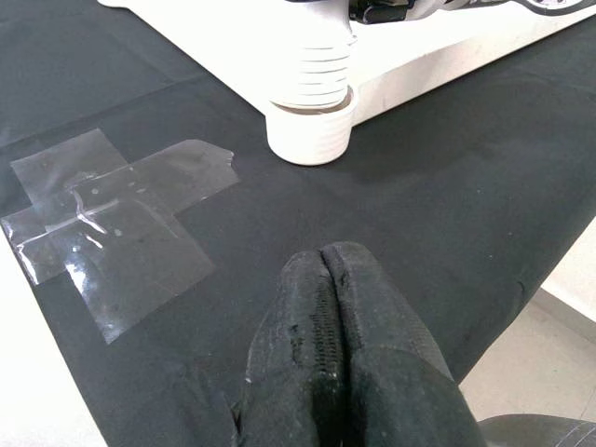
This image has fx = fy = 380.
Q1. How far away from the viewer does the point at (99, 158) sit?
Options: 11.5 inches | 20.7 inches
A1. 11.5 inches

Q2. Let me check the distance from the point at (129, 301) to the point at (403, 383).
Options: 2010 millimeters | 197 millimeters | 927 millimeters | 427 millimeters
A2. 197 millimeters

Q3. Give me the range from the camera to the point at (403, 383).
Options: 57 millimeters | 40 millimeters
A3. 57 millimeters

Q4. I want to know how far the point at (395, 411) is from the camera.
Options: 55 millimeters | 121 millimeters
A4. 55 millimeters

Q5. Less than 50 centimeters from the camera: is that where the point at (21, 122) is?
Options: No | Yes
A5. Yes

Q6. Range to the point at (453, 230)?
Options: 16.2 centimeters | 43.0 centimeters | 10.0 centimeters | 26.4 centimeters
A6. 26.4 centimeters

